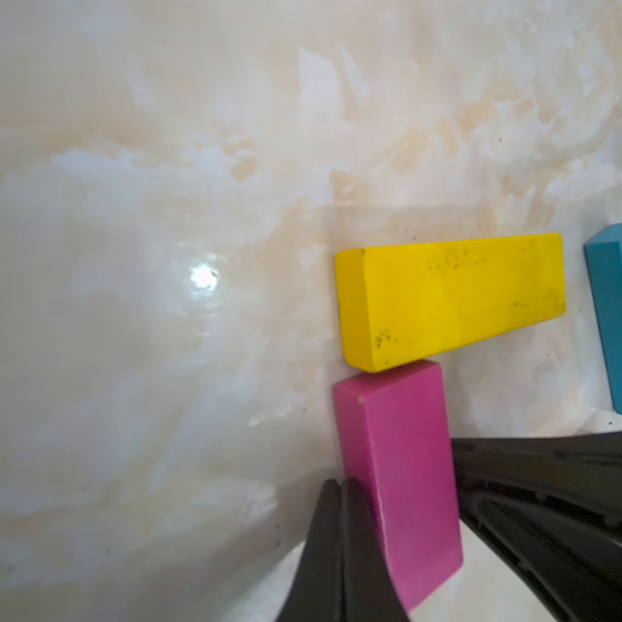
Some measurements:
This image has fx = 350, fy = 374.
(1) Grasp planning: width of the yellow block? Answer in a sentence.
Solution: I'd put it at 28 mm.
